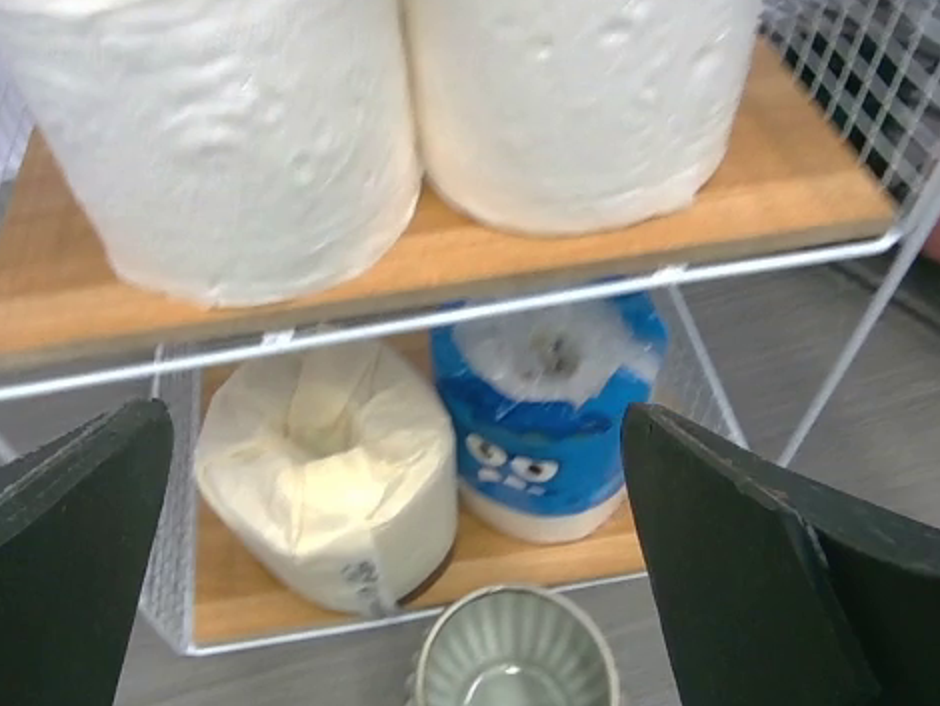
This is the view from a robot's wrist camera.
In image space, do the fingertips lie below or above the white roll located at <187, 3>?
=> The fingertips appear below the white roll located at <187, 3> in the shot.
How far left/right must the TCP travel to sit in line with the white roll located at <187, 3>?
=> 0.043 m to the left to line up with the white roll located at <187, 3>.
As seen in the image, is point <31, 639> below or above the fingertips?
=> In the image, point <31, 639> is below the fingertips.
